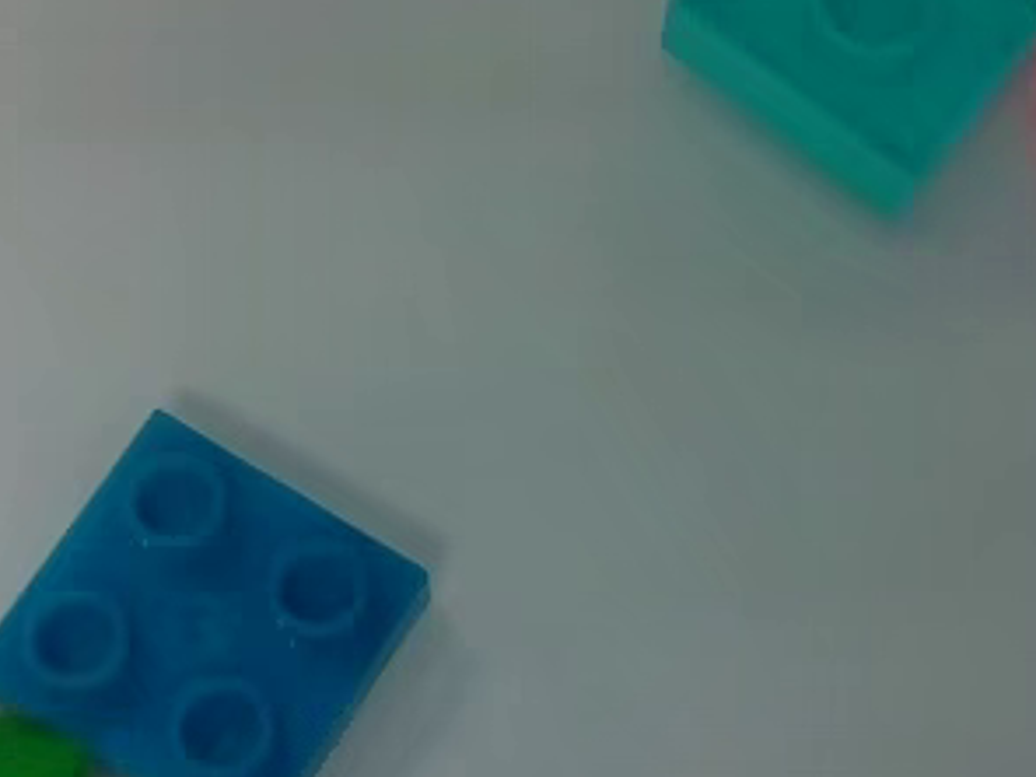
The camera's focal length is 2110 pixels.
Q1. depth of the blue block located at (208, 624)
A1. 193 mm

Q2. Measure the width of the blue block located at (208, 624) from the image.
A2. 30 mm

